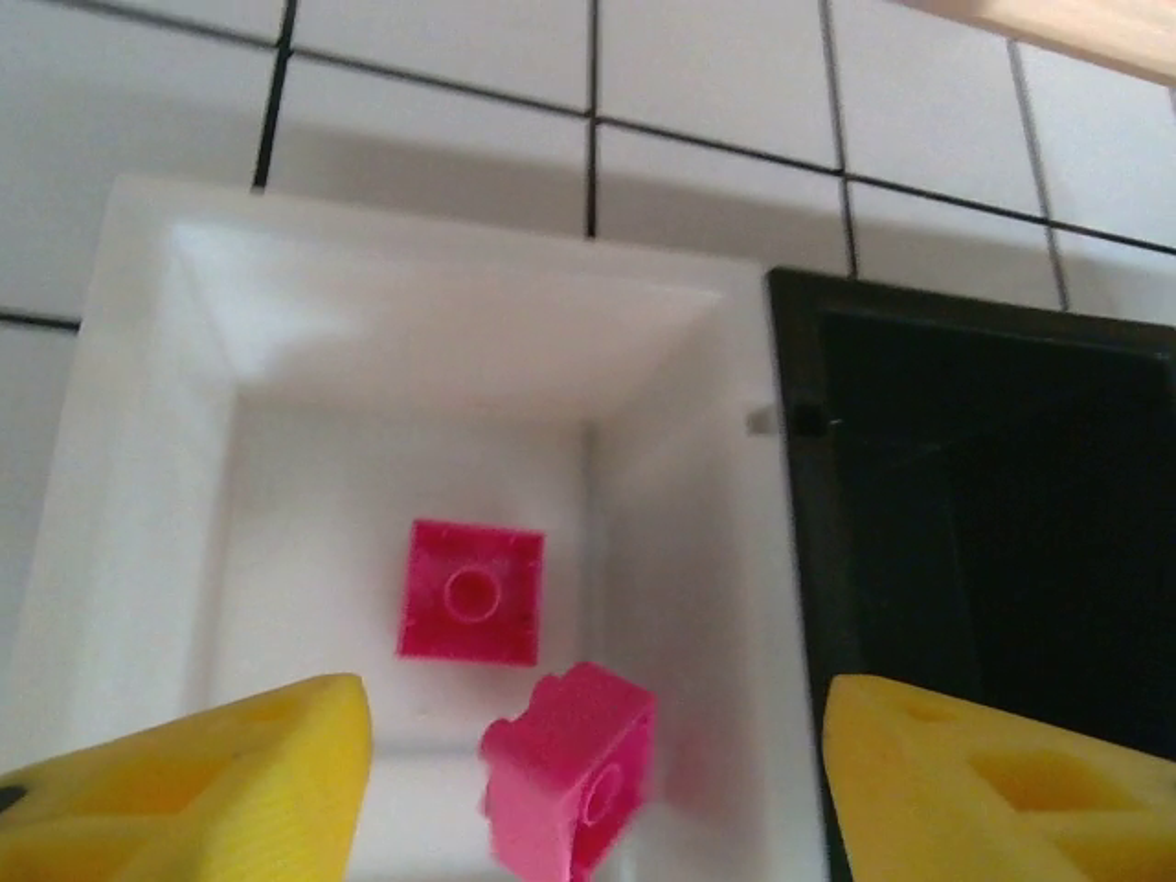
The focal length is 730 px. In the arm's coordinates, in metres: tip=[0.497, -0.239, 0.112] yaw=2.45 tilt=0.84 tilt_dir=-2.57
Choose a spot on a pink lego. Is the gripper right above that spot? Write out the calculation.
Pink lego: pixel (570, 763)
Going straight down, the gripper lands at: (468, 702)
Gap right in the image ≈ 0.012 m
Gap up in the image ≈ -0.011 m
Image right, in the arm's axes = (cos(yaw), sin(yaw)) = (cos(2.45), sin(2.45)) = (-0.770, 0.638)
Image up, in the arm's axes = (-sin(yaw), cos(yaw)) = (-0.638, -0.770)
Move = gap right × image right + gap up × image up = 0.012 × (-0.770, 0.638) + (-0.011) × (-0.638, -0.770) = (-0.002, 0.016) m
Target = tip + move = (0.497, -0.239) + (-0.002, 0.016) = (0.495, -0.223) m
Length of the move = √((-0.002)² + 0.016²) = 0.016 m
Lined up (within 0.02 m)? 0.016 < 0.02, so yes
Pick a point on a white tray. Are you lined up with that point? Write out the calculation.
White tray: pixel (307, 377)
Going straight down, the gripper lands at: (468, 702)
Gap right in the image ≈ -0.046 m
Gap up in the image ≈ 0.075 m
Image right, in the arm's axes = (cos(yaw), sin(yaw)) = (cos(2.45), sin(2.45)) = (-0.770, 0.638)
Image up, in the arm's axes = (-sin(yaw), cos(yaw)) = (-0.638, -0.770)
Move = gap right × image right + gap up × image up = -0.046 × (-0.770, 0.638) + 0.075 × (-0.638, -0.770) = (-0.012, -0.087) m
Target = tip + move = (0.497, -0.239) + (-0.012, -0.087) = (0.485, -0.326) m
Length of the move = √((-0.012)² + (-0.087)²) = 0.088 m
Lined up (within 0.02 m)? 0.088 ≥ 0.02, so no
